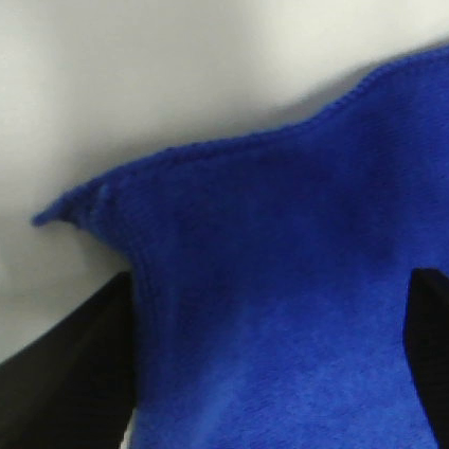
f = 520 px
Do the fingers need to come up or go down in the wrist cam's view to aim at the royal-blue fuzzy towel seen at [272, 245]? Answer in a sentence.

For the jaws to point directly at the royal-blue fuzzy towel seen at [272, 245], the camera frame direction is up.

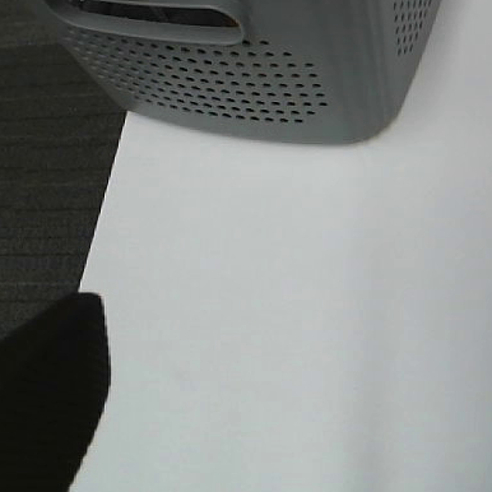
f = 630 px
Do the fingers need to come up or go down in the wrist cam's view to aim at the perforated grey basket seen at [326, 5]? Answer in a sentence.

For the jaws to point directly at the perforated grey basket seen at [326, 5], the camera frame direction is up.

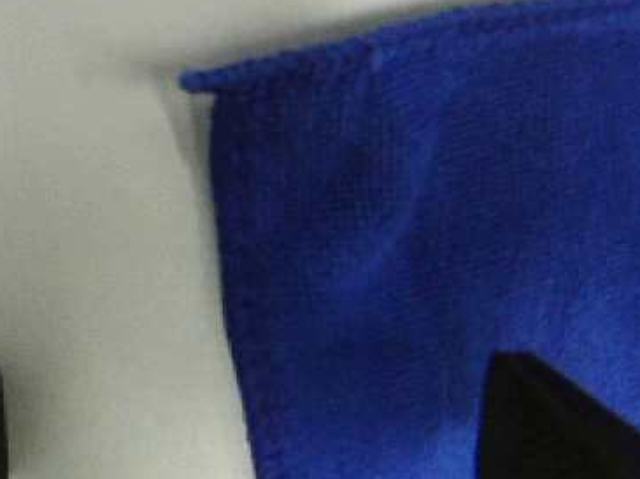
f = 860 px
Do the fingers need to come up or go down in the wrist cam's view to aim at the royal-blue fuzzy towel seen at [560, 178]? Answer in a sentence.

For the jaws to point directly at the royal-blue fuzzy towel seen at [560, 178], the camera frame direction is up.

